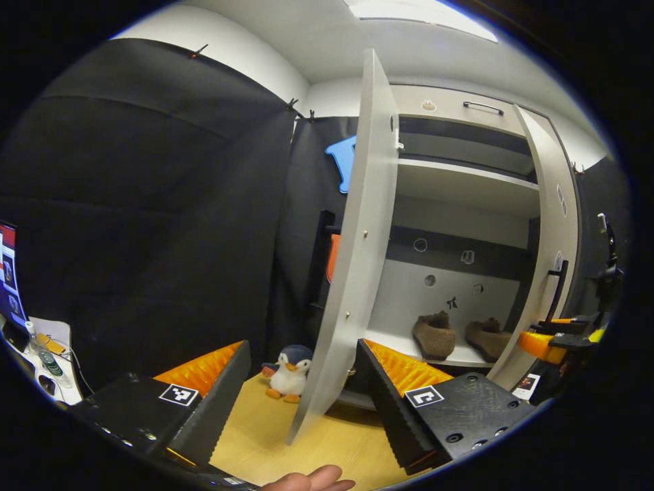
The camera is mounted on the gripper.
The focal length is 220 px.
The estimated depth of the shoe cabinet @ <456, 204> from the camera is 24.7 inches.
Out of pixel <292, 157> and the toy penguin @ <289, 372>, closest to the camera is the toy penguin @ <289, 372>.
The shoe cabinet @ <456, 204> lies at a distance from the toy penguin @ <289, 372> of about 33.0 inches.
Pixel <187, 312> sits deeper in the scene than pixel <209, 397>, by 26.0 inches.
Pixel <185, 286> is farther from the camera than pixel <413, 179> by 7.6 inches.
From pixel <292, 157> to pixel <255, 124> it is 12.4 inches.
